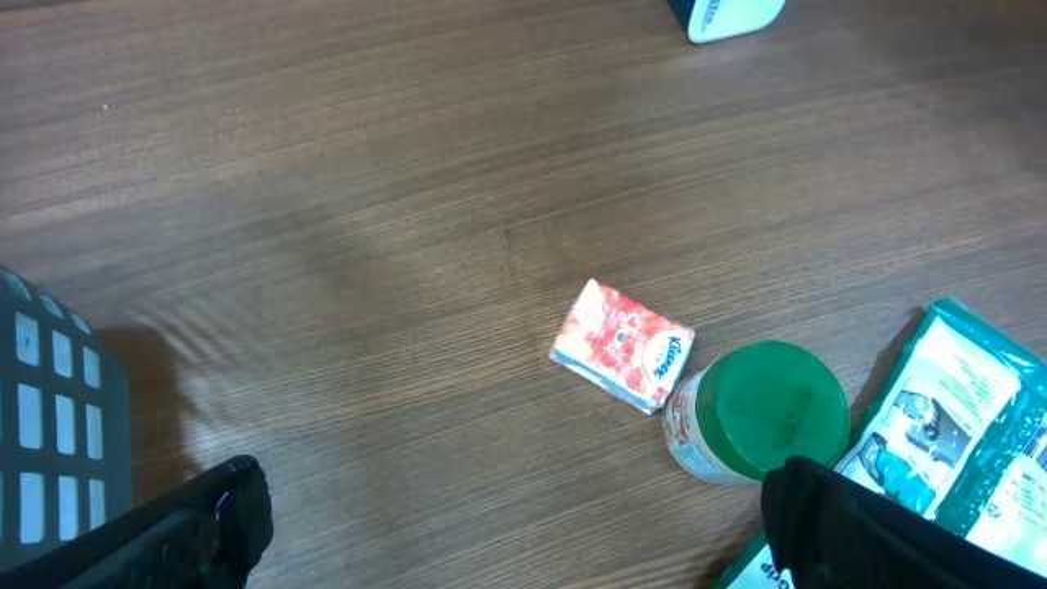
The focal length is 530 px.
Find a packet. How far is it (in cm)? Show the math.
Position in the image: (619, 344)
Edges: (566, 318), (678, 375)
Span in the image = √((678 − 566)² + (375 − 318)²) = 126 px
Physical span ≈ 7.4 cm
Depth = focal length × physical span ÷ span in the image = 530 × 7.4 ÷ 126 = 31.1 cm
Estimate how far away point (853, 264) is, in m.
0.375
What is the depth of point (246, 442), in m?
0.307
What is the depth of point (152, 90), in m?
0.389
